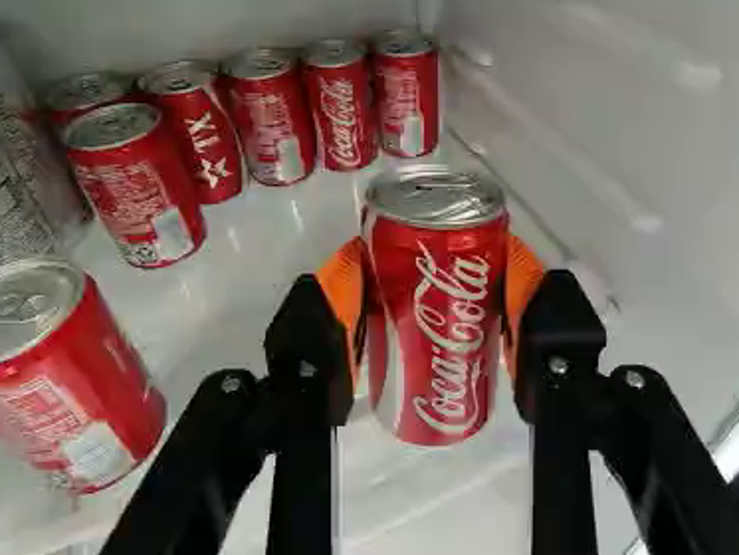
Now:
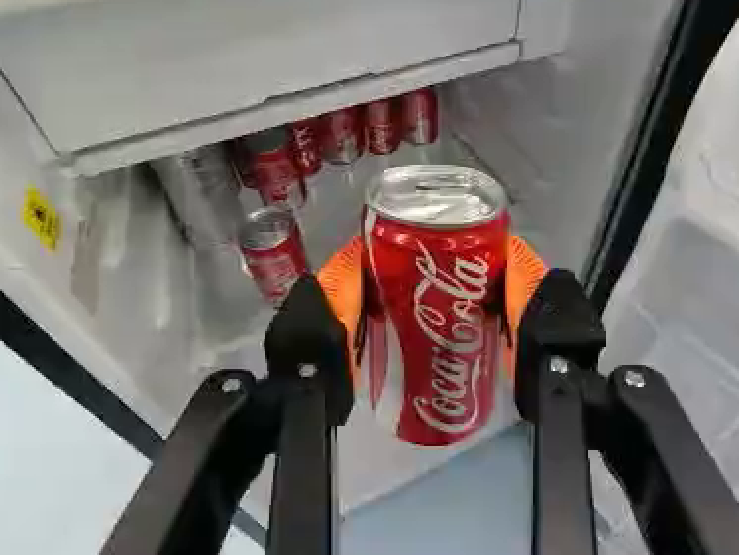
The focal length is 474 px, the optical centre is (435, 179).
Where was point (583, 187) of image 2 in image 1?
out of view
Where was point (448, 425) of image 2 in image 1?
moved
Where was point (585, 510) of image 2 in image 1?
on the gripper
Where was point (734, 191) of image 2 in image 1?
out of view
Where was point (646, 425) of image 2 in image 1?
on the gripper
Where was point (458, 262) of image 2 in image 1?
moved
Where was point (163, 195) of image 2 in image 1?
out of view
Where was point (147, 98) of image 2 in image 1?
out of view
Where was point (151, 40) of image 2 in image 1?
out of view
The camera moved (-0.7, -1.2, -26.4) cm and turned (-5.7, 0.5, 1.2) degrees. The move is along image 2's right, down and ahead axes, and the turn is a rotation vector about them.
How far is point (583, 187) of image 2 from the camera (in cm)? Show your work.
In image 1: out of view, so can't triangulate
Depth by eye ≈ 46.1 cm
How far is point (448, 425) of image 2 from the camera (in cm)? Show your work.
In image 1: it moved, so can't triangulate
Depth by eye ≈ 18.6 cm
